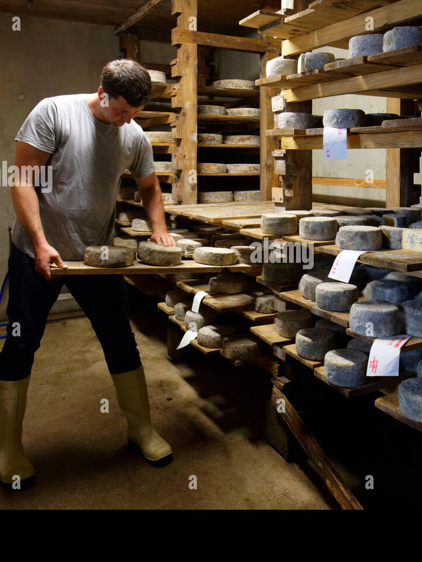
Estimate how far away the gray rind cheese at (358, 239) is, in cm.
264.1
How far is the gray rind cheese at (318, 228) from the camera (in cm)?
298.4
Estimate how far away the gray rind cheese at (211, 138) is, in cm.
566.4
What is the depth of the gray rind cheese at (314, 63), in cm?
314.6
